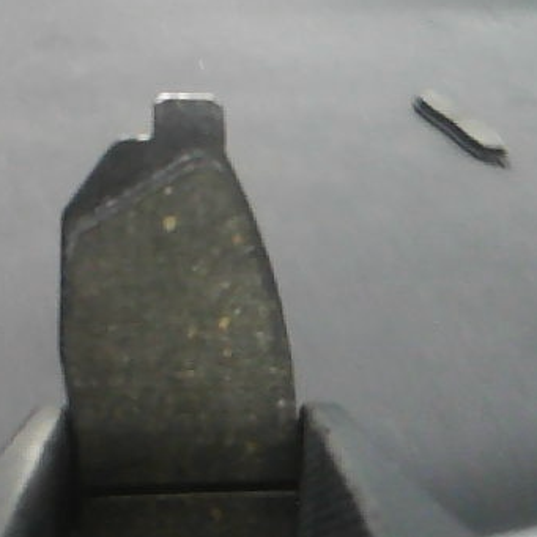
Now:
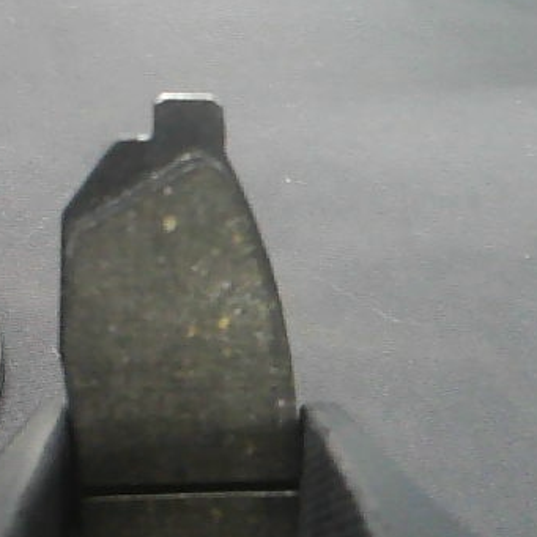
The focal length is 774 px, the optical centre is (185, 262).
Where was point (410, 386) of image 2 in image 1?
[273, 192]
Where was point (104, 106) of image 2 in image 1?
[55, 9]
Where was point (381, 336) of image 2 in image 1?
[258, 162]
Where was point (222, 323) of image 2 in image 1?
moved
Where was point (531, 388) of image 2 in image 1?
[369, 197]
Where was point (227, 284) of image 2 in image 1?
moved
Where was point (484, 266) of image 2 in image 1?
[351, 124]
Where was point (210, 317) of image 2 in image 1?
moved
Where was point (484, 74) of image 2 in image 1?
out of view
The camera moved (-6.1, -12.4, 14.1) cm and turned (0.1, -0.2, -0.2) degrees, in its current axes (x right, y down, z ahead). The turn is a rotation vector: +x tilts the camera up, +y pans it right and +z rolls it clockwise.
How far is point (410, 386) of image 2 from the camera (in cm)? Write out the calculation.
Match in image 1: (273, 192)
Lens distortion: small
Corrected for the turn = (273, 192) rotated by (-0.1, 0.2, 0.2) degrees = (276, 194)
Shift in y = 194 − 386 = -192 px
Pixels from centre = 194 − 262 = -68 px
Depth = (focal length × move down − pixels from centre × move ahead) ÷ shift = (774 × (-12.4) − (-68) × 14.1) ÷ (-192) = (-9597.6 − (-958.8)) ÷ (-192) = -8638.8 ÷ (-192) = 45.0 cm
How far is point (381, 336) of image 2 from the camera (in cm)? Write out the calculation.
Match in image 1: (258, 162)
Lens distortion: small
Corrected for the turn = (258, 162) rotated by (-0.1, 0.2, 0.2) degrees = (261, 164)
Shift in y = 164 − 336 = -172 px
Pixels from centre = 164 − 262 = -98 px
Depth = (focal length × move down − pixels from centre × move ahead) ÷ shift = (774 × (-12.4) − (-98) × 14.1) ÷ (-172) = (-9597.6 − (-1381.8)) ÷ (-172) = -8215.8 ÷ (-172) = 47.8 cm
